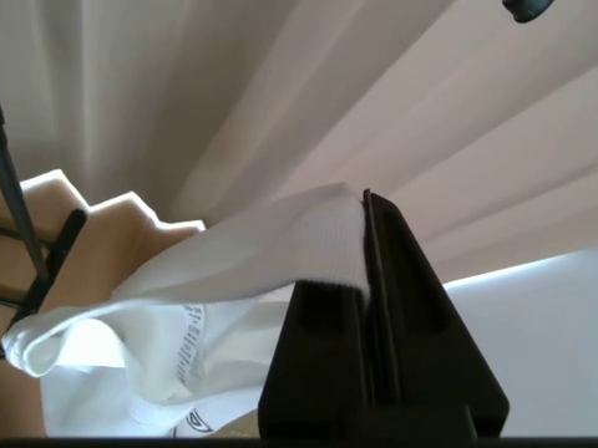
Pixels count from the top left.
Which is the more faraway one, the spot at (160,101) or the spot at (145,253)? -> the spot at (145,253)
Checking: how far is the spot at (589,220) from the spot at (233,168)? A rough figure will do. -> 0.72m
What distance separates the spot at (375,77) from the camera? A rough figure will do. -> 0.57m
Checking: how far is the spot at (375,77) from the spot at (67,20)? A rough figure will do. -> 0.46m
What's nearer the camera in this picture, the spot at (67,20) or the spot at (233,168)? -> the spot at (67,20)
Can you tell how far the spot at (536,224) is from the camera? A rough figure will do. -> 0.78m
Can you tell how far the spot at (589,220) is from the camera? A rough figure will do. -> 0.72m
